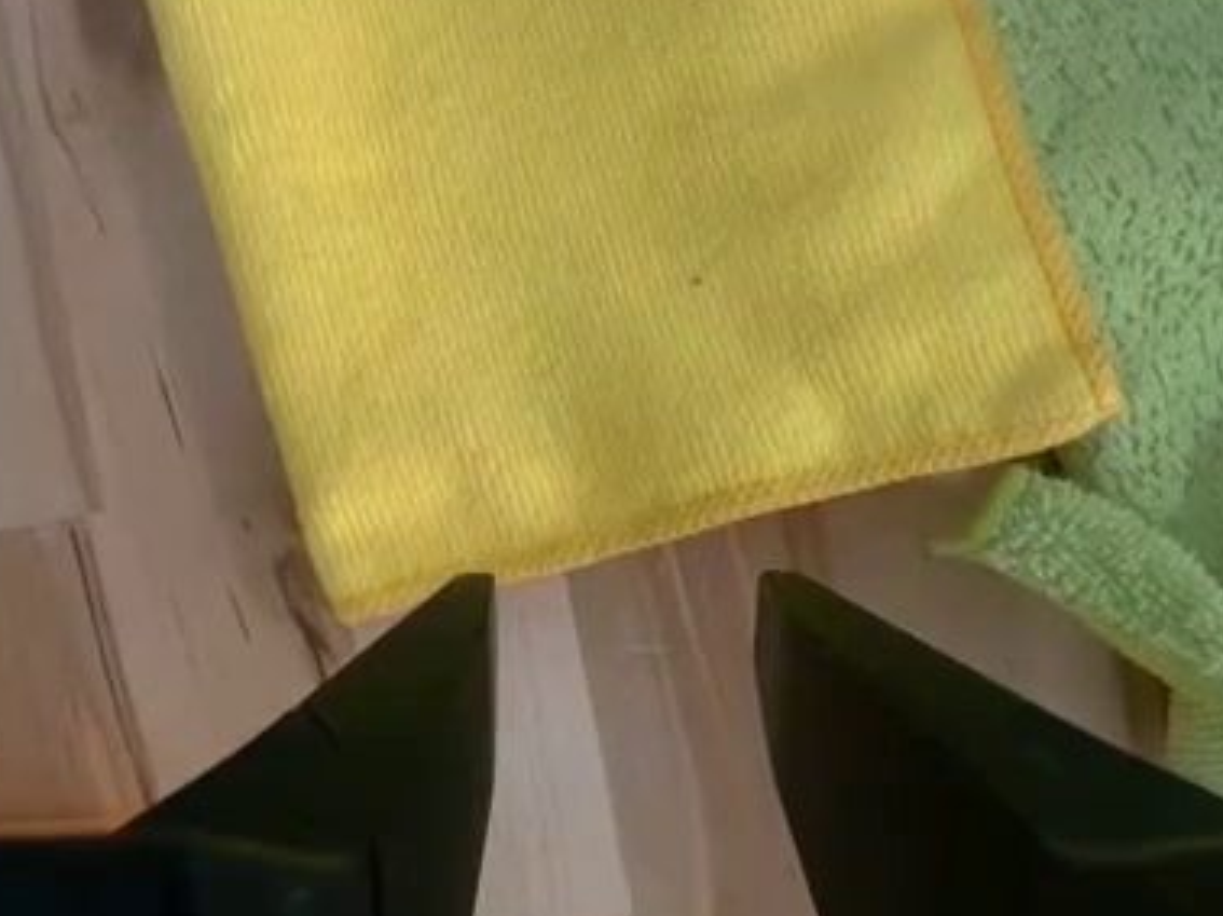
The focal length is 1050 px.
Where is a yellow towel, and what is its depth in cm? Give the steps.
Location: (655, 283)
Edges: (221, 238), (991, 48)
Size in the image = √((991 − 221)² + (238 − 48)²) = 793 px
Physical size ≈ 14.3 cm
Depth = focal length × physical size ÷ size in the image = 1050 × 14.3 ÷ 793 = 18.9 cm
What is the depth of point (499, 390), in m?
0.19
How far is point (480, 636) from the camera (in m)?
0.09
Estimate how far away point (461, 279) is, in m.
0.20
